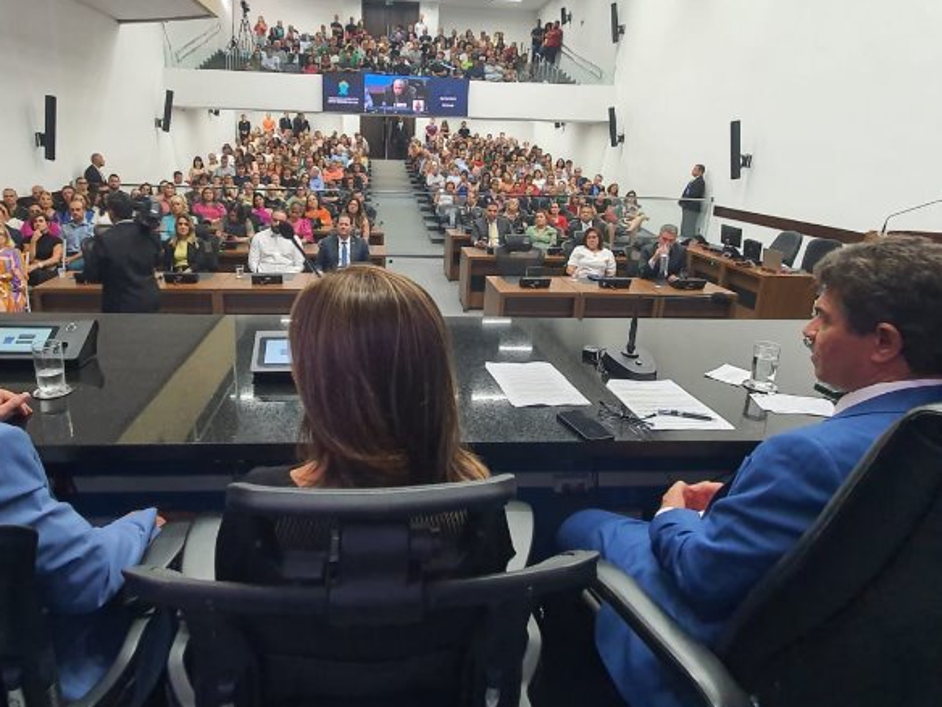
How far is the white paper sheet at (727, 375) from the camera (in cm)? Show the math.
Opposite edges: (706, 372), (744, 384)
Real span parallel to the image plane ≈ 10.9 cm
Span in pixels = √((744 - 706)² + (384 - 372)²) = 40 px
Focal length ≈ 660 px
Distance from the camera = focal length × real span / span in pixels = 660 × 10.9 / 40 = 179.8 cm
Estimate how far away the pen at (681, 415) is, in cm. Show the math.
Opposite edges: (656, 412), (713, 419)
Real span parallel to the image plane ≈ 13.0 cm
Span in pixels = √((713 - 656)² + (419 - 412)²) = 57 px
Distance from the camera = focal length × real span / span in pixels = 660 × 13.0 / 57 = 150.5 cm
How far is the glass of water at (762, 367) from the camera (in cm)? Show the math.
Opposite edges: (767, 341), (761, 392)
Real span parallel to the image plane ≈ 13.4 cm
Span in pixels = √((767 - 761)² + (392 - 341)²) = 51 px
Distance from the camera = focal length × real span / span in pixels = 660 × 13.4 / 51 = 173.4 cm
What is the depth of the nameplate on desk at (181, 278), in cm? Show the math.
Opposite edges: (162, 278), (199, 277)
Real span parallel to the image plane ≈ 29.2 cm
Span in pixels = √((199 - 162)² + (278 - 277)²) = 37 px
Distance from the camera = focal length × real span / span in pixels = 660 × 29.2 / 37 = 520.9 cm
